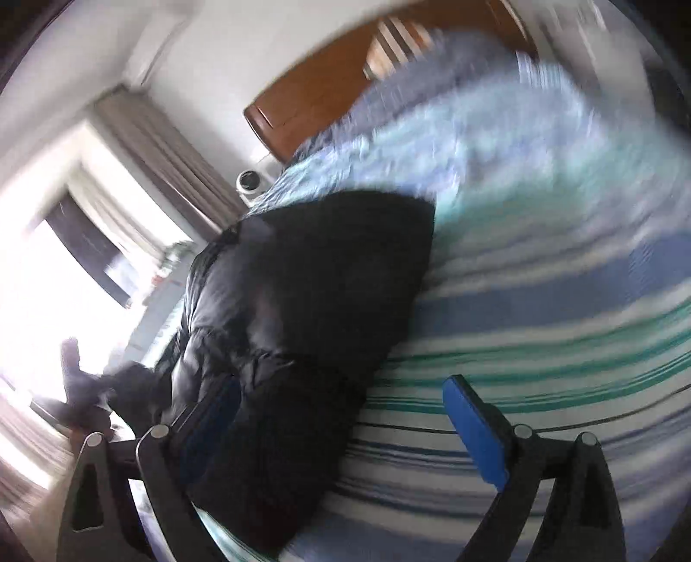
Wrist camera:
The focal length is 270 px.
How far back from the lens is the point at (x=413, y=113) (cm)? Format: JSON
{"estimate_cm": 83.7}

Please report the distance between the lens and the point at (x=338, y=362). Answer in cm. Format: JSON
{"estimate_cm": 18.5}

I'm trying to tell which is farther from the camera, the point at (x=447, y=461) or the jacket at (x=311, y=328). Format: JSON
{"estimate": "jacket at (x=311, y=328)"}

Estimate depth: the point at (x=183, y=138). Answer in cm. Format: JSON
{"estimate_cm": 170.4}

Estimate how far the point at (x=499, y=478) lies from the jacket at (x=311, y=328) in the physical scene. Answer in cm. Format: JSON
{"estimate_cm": 14.9}

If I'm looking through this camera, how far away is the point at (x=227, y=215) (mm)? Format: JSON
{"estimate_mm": 2027}

